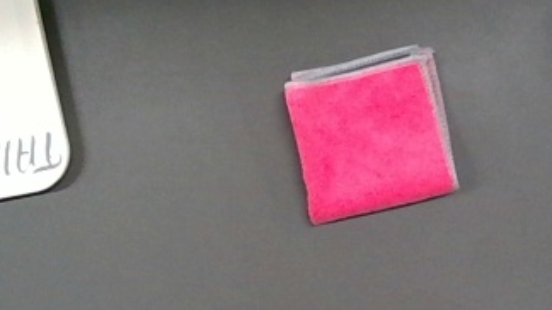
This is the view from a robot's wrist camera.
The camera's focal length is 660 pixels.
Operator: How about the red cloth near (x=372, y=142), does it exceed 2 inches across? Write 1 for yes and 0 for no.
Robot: 1
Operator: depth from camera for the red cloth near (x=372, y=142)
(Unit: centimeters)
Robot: roughly 52.2 centimeters
